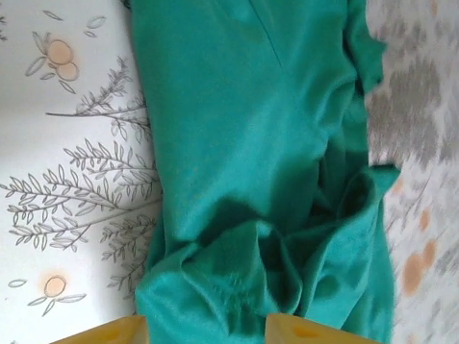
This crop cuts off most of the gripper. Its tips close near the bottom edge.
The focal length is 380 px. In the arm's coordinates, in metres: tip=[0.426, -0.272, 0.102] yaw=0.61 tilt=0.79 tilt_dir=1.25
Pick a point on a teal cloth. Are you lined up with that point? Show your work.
Teal cloth: at (258, 54)
Where the gripper would land if it went straight down: (84, 275)
Offset right in the picture: about 0.078 m
Offset up in the picture: about 0.101 m
Picture right, in the arm's axes = (cos(yaw), sin(yaw)) = (cos(0.61), sin(0.61)) = (0.820, 0.573)
Picture up, in the arm's axes = (-sin(yaw), cos(yaw)) = (-0.573, 0.820)
Move = offset right * picture right + offset up * picture up = 0.078 * (0.820, 0.573) + 0.101 * (-0.573, 0.820) = (0.006, 0.128) m
Target = tip + move = (0.426, -0.272) + (0.006, 0.128) = (0.432, -0.144) m
Distance to move = sqrt(0.006^2 + 0.128^2) = 0.128 m
Lined up (within 0.02 m)? 0.128 >= 0.02, so no
